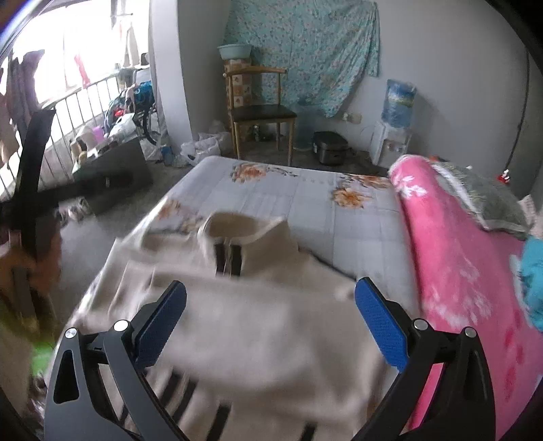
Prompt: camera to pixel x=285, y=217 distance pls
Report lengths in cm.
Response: 42.9cm

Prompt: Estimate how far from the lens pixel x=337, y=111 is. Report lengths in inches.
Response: 60.5in

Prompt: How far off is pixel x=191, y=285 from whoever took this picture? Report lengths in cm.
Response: 29.0cm

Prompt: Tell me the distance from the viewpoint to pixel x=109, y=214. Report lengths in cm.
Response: 116.3cm

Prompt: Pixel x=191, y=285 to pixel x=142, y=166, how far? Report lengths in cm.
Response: 135.0cm

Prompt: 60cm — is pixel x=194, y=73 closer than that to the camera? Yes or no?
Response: no

